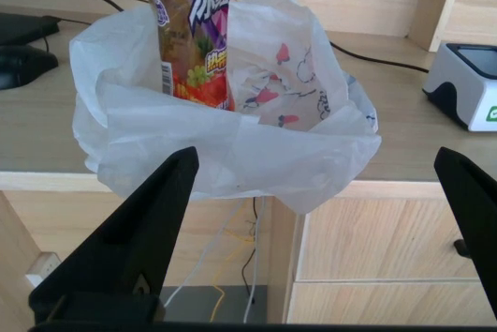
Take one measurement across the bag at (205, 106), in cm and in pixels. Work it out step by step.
Physical span ≈ 23.1 cm
Edge pixels: (75, 112), (368, 99)
Span in the image = √((368 − 75)² + (112 − 99)²) = 293 px
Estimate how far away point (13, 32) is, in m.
0.442
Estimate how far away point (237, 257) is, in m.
1.010
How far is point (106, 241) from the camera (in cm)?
7.8
